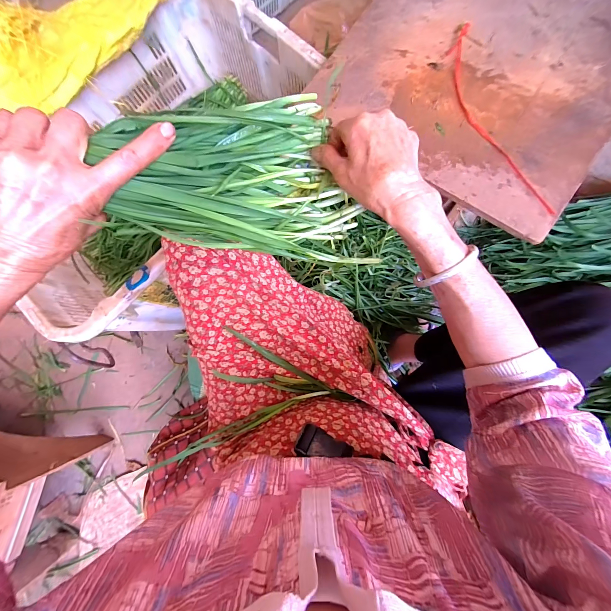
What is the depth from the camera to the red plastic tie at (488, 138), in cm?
42.2
